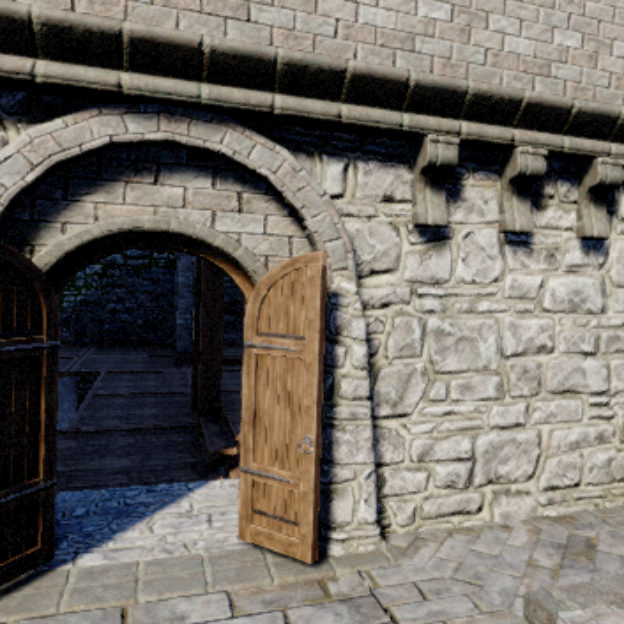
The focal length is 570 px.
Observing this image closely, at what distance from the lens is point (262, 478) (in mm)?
5154

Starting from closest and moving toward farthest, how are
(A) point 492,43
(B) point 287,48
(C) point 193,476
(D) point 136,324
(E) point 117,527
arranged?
(B) point 287,48 → (A) point 492,43 → (E) point 117,527 → (C) point 193,476 → (D) point 136,324

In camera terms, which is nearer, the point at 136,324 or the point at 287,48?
the point at 287,48

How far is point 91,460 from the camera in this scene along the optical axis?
8.01m

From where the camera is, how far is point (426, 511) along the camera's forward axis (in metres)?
5.77

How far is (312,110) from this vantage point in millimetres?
4914

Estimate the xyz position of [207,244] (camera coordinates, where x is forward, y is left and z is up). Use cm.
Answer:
(520, 93, 62)

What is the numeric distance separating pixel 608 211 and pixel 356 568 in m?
4.65

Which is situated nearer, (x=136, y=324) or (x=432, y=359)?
(x=432, y=359)

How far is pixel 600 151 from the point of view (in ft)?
18.7

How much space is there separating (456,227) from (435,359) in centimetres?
137

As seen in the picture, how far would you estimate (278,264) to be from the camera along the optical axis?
17.5ft

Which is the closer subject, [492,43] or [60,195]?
[60,195]

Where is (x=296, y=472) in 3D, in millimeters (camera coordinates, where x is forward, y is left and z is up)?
(4974, 120, -1389)

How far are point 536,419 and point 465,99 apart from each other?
345 centimetres

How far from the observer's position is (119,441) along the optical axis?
8.95 m

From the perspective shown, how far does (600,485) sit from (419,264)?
11.2 feet

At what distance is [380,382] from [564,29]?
13.1 ft

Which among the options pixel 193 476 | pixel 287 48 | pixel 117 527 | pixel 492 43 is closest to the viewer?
pixel 287 48

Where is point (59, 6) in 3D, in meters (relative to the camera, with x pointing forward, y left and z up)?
(4.33, 1.87, 2.29)

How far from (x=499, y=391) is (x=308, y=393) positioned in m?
2.30

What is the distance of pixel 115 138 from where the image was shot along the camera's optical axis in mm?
4691

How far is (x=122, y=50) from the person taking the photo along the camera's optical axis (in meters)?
4.49
